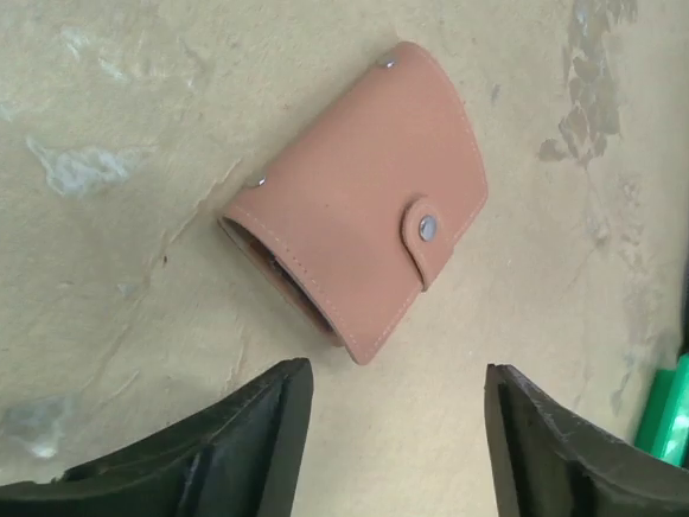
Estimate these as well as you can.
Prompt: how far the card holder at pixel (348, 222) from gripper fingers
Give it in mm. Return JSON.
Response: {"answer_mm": 57}

